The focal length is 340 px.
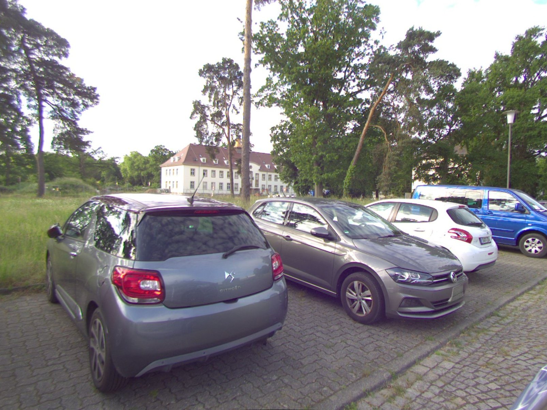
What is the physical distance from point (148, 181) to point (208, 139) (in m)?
11.4

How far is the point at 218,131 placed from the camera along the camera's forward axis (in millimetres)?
53531

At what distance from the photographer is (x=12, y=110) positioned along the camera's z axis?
39205 mm

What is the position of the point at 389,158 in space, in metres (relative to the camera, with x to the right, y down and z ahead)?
(12.98, -4.98, 37.67)

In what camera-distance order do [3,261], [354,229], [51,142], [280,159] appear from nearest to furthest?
[354,229] → [3,261] → [51,142] → [280,159]

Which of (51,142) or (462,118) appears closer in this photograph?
(51,142)

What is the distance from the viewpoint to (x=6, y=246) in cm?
633

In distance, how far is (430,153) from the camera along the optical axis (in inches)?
1898

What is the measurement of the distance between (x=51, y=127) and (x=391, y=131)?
40330 mm

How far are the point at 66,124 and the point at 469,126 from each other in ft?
167

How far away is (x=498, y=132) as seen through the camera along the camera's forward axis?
5243 centimetres

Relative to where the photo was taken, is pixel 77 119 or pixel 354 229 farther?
pixel 77 119

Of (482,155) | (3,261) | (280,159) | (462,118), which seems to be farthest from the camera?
(280,159)

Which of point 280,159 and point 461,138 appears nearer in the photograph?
point 461,138

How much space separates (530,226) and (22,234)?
42.7 feet

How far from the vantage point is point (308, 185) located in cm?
6976

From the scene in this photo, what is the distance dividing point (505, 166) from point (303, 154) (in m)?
27.1

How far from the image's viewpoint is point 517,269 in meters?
7.51

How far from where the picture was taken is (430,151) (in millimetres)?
47811

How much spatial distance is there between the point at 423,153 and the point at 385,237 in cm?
4434

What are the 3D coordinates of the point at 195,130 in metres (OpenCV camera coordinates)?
(-11.86, -10.89, 51.72)

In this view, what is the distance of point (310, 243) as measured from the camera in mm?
4840

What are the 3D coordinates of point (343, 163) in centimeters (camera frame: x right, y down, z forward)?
(860, -488, 4161)
